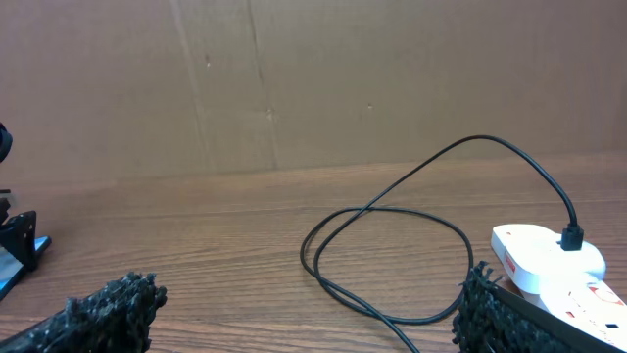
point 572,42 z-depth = 50 cm
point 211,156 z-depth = 67 cm
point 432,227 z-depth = 42 cm
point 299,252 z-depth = 41 cm
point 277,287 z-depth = 36 cm
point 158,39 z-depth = 59 cm
